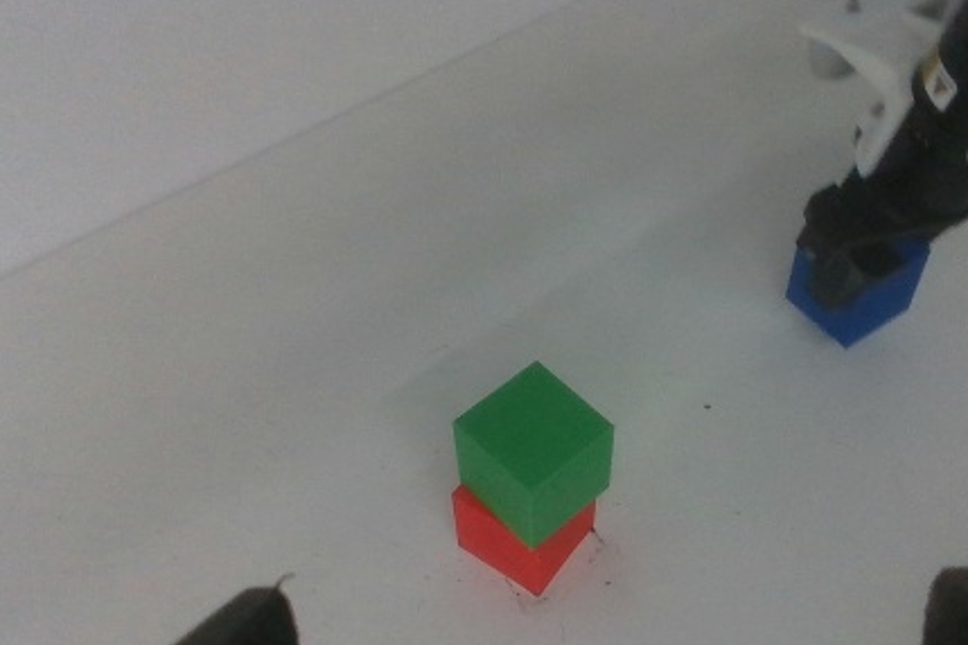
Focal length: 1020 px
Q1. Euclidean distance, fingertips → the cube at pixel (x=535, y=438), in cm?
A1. 31.5 cm

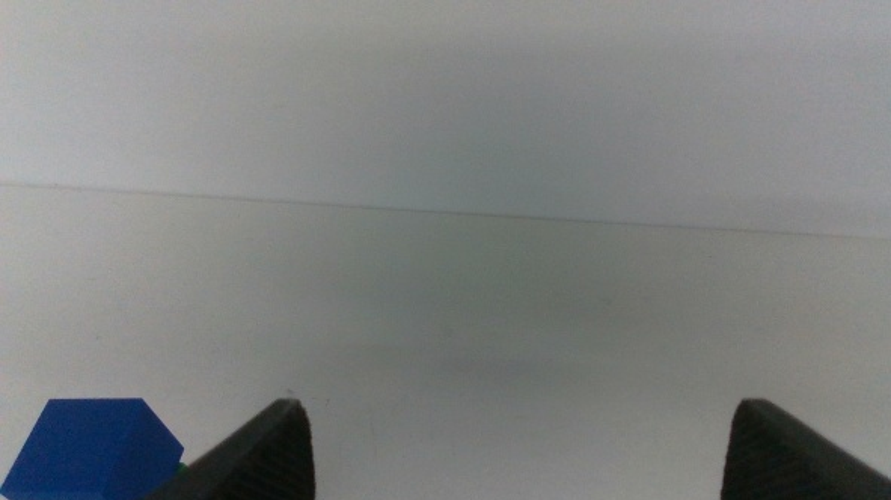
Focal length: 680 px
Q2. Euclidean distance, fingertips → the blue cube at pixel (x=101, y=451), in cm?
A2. 28.6 cm

